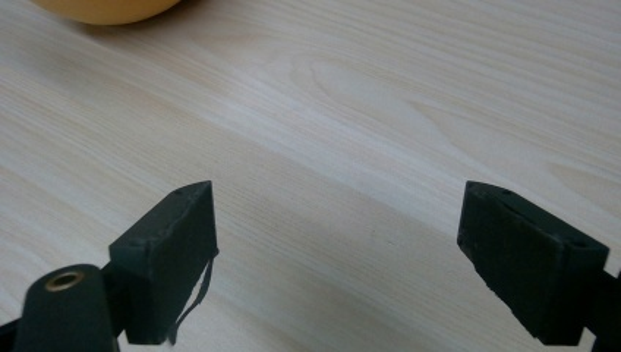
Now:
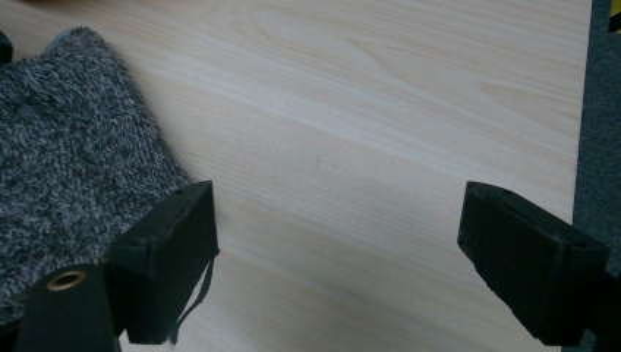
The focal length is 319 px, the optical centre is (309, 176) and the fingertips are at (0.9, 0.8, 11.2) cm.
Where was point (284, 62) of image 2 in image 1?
[342, 121]
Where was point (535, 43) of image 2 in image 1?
[610, 121]
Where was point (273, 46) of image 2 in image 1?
[331, 102]
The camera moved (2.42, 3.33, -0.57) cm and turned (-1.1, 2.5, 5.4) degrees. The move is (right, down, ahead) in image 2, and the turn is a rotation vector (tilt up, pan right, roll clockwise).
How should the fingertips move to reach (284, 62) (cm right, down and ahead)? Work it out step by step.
Same point in image 1: (342, 121)
Lens distortion: small
With the camera's turn undone = (342, 121) rotated by (1.1, -2.5, -5.4) degrees = (322, 113)
Shift in y = 113 − 62 = 51 px
Pixels from centre = 113 − 176 = -63 px
Depth = (focal length × move down − pixels from centre × move ahead) ÷ shift = (319 × 3.33 − (-63) × (-0.57)) ÷ 51 = (1062.27 − 35.91) ÷ 51 = 1026.36 ÷ 51 = 20.1 cm
Right of the camera = (x − centre x) × depth ÷ focal length = (284 − 309) × 20.1 ÷ 319 = -1.6 cm
Down from the camera = (y − centre y) × depth ÷ focal length = (62 − 176) × 20.1 ÷ 319 = -7.2 cm
Offset = (right, down, depth) − fingertips = (-1.6, -7.2, 20.1) − (0.9, 0.8, 11.2) = (-2.5, -8.0, 8.9) cm
Is that point where the fingertips would close? no
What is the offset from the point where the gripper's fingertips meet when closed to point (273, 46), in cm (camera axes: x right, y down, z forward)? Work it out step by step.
Same point in image 1: (331, 102)
Lens distortion: small
With the camera's turn undone = (331, 102) rotated by (1.1, -2.5, -5.4) degrees = (310, 95)
Shift in y = 95 − 46 = 49 px
Pixels from centre = 95 − 176 = -81 px
Depth = (focal length × move down − pixels from centre × move ahead) ÷ shift = (319 × 3.33 − (-81) × (-0.57)) ÷ 49 = (1062.27 − 46.17) ÷ 49 = 1016.1 ÷ 49 = 20.7 cm
Right of the camera = (x − centre x) × depth ÷ focal length = (273 − 309) × 20.7 ÷ 319 = -2.3 cm
Down from the camera = (y − centre y) × depth ÷ focal length = (46 − 176) × 20.7 ÷ 319 = -8.4 cm
Offset = (right, down, depth) − fingertips = (-2.3, -8.4, 20.7) − (0.9, 0.8, 11.2) = (-3.2, -9.2, 9.5) cm
Is that point where the fingertips would close? no
